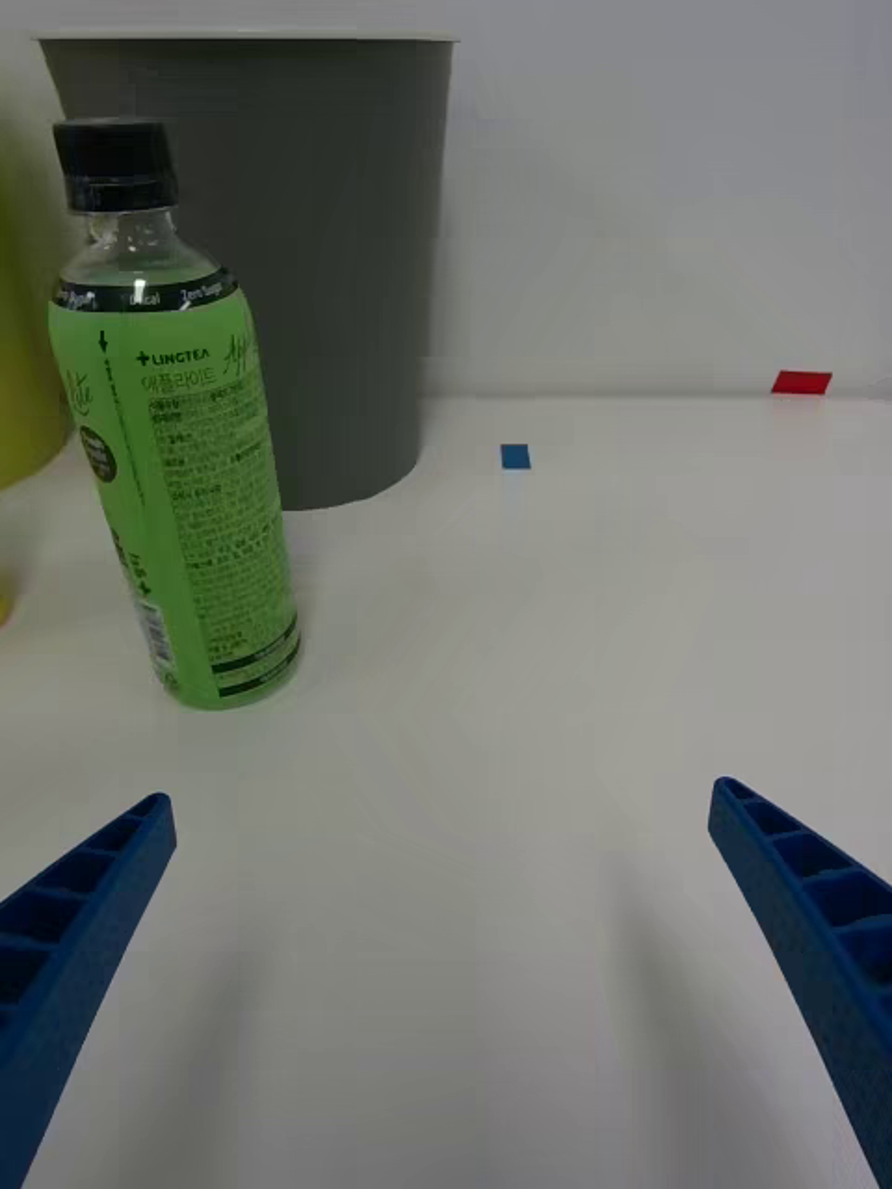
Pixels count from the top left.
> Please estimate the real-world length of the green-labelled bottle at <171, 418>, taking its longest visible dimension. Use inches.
~8.1 inches
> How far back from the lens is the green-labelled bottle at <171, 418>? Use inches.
~9.0 inches
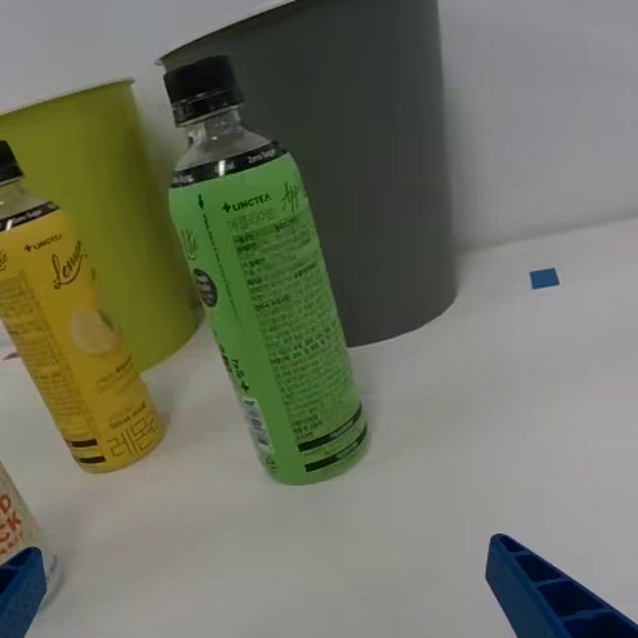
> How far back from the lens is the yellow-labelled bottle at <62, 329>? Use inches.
~13.9 inches
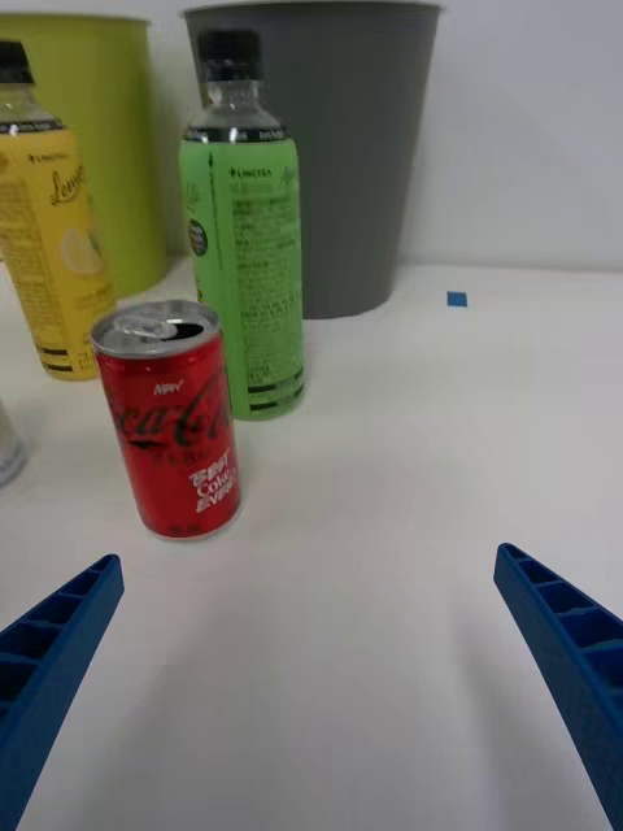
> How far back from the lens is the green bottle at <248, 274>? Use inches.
~10.9 inches
